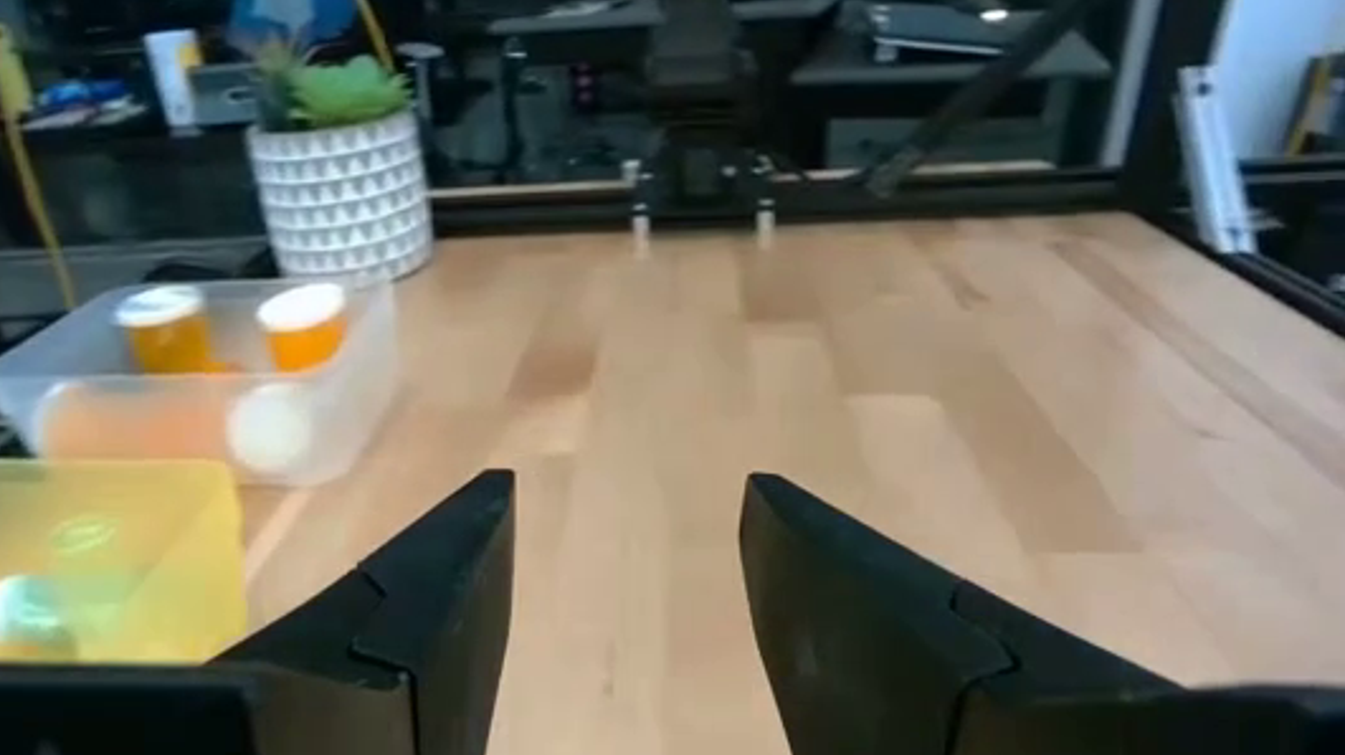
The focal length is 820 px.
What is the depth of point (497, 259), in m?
0.697
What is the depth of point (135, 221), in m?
3.208
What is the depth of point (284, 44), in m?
0.653
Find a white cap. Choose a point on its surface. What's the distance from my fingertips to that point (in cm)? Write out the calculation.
Where the fingertips would meet: at (633, 513), depth ~ 11.0 cm
White cap: at (305, 307), depth ~ 44.7 cm
Ahead = object depth - fingertip depth = 44.7 - 11.0 = 33.7 cm
Right of the fingertips ~ -14.8 cm
Down from the fingertips ~ -5.3 cm
Straight-line distance = sqrt(ahead**2 + right**2 + down**2) = sqrt(33.7**2 + (-14.8)**2 + (-5.3)**2) = 37.2 cm
